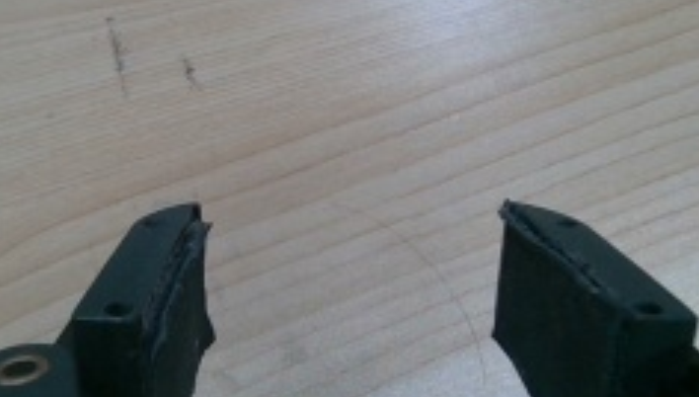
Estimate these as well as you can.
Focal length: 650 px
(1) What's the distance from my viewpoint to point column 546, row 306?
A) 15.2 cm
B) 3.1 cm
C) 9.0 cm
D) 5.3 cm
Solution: C) 9.0 cm
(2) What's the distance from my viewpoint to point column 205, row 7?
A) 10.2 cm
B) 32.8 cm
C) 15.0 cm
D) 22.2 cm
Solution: D) 22.2 cm
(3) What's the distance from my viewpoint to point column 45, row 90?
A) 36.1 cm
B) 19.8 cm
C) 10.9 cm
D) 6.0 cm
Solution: B) 19.8 cm
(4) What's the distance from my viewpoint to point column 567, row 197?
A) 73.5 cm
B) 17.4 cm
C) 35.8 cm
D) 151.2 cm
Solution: B) 17.4 cm
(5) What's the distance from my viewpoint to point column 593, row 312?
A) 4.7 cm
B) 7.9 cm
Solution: B) 7.9 cm
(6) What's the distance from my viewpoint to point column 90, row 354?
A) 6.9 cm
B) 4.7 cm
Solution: A) 6.9 cm
